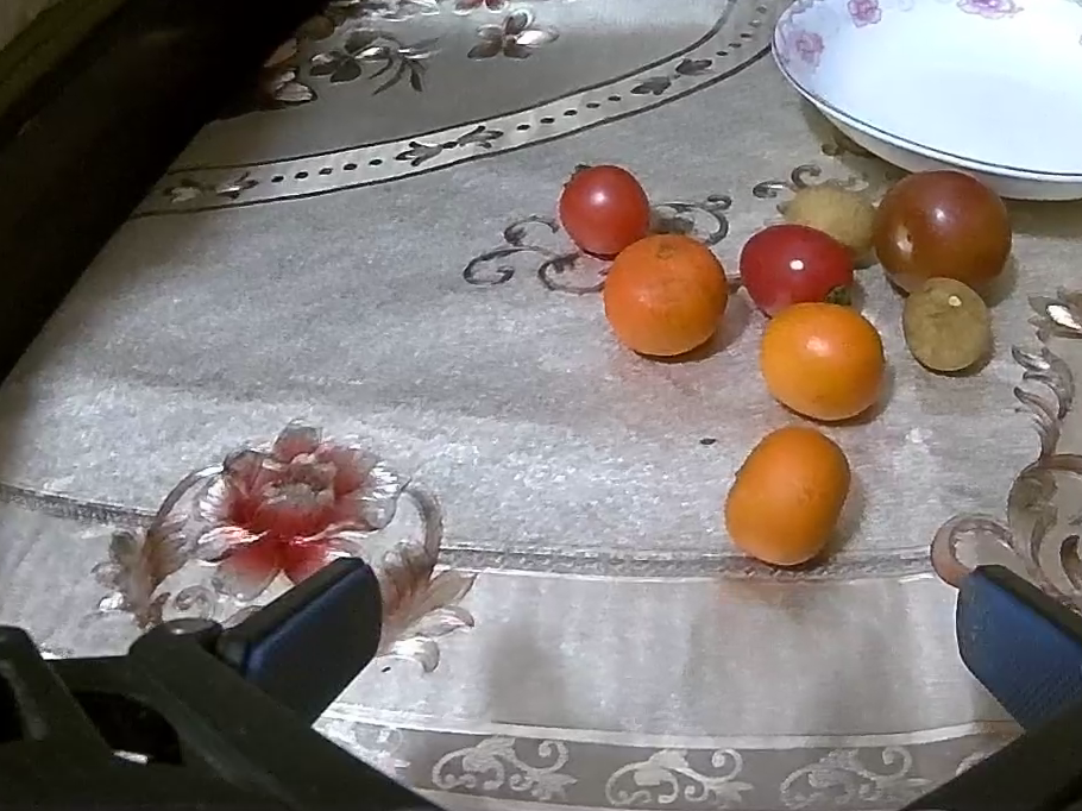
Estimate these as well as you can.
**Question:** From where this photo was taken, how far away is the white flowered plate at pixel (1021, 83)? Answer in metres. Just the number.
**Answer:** 0.349

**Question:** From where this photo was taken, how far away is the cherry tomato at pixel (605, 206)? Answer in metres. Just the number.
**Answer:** 0.273

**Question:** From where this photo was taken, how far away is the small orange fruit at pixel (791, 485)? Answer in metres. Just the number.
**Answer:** 0.189

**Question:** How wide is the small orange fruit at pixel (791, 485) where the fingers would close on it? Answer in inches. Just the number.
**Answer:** 1.0

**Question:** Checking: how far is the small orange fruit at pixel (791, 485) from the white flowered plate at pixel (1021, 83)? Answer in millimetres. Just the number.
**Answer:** 252

